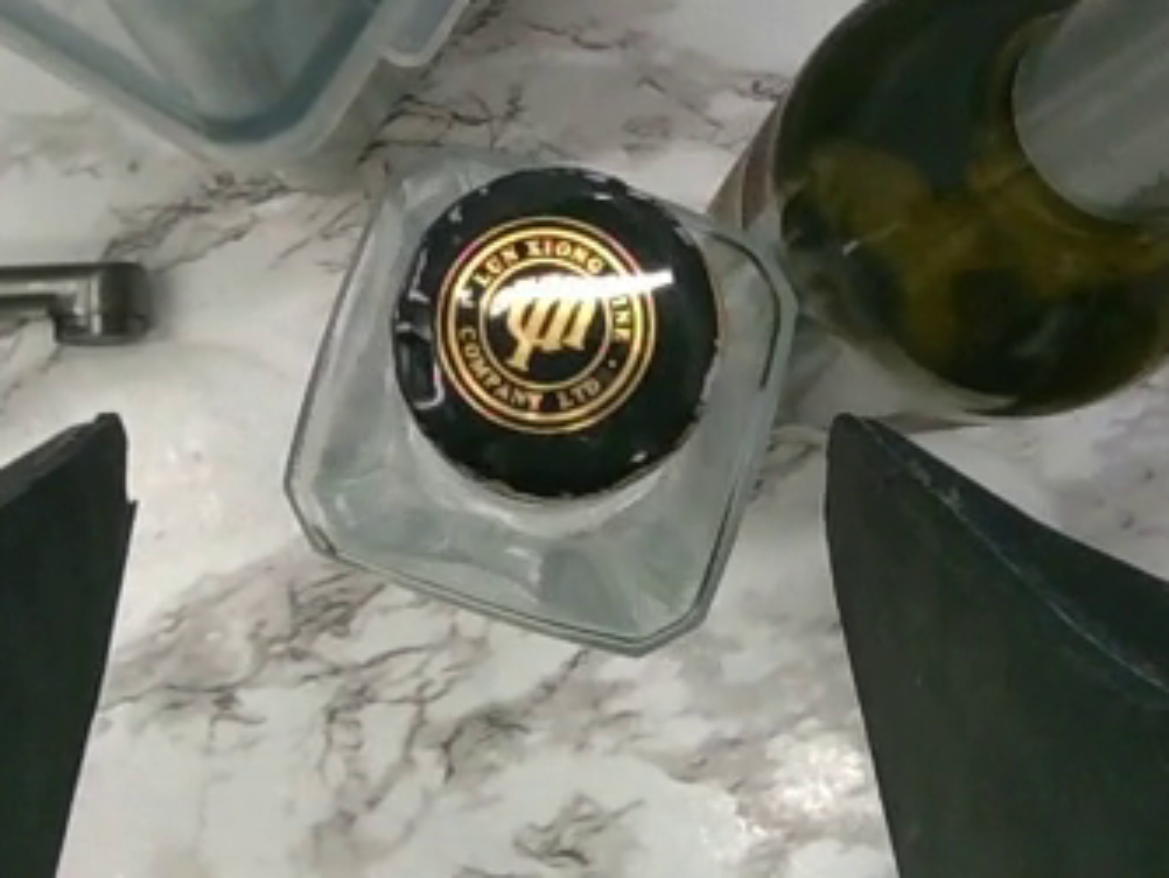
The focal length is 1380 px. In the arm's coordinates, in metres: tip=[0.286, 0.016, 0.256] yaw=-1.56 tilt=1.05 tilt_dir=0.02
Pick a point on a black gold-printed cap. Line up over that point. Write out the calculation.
Black gold-printed cap: pixel (558, 302)
Where the gripper would land: (471, 459)
Error right in the image ≈ 0.010 m
Error up in the image ≈ 0.010 m
Image right, in the arm's axes = (cos(yaw), sin(yaw)) = (cos(-1.56), sin(-1.56)) = (0.011, -1.000)
Image up, in the arm's axes = (-sin(yaw), cos(yaw)) = (1.000, 0.011)
Move = error right · image right + error up · image up = 0.010 · (0.011, -1.000) + 0.010 · (1.000, 0.011) = (0.010, -0.010) m
Target = tip + move = (0.286, 0.016) + (0.010, -0.010) = (0.296, 0.006) m
Length of the move = √(0.010² + (-0.010)²) = 0.014 m
Lined up already (within 0.02 m)? 0.014 < 0.02, so yes
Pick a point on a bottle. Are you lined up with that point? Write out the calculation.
Bottle: pixel (999, 183)
Where the gripper would land: (471, 459)
Error right in the image ≈ 0.069 m
Error up in the image ≈ 0.037 m
Image right, in the arm's axes = (cos(yaw), sin(yaw)) = (cos(-1.56), sin(-1.56)) = (0.011, -1.000)
Image up, in the arm's axes = (-sin(yaw), cos(yaw)) = (1.000, 0.011)
Move = error right · image right + error up · image up = 0.069 · (0.011, -1.000) + 0.037 · (1.000, 0.011) = (0.038, -0.069) m
Target = tip + move = (0.286, 0.016) + (0.038, -0.069) = (0.324, -0.053) m
Length of the move = √(0.038² + (-0.069)²) = 0.079 m
Lined up (within 0.02 m)? 0.079 ≥ 0.02, so no
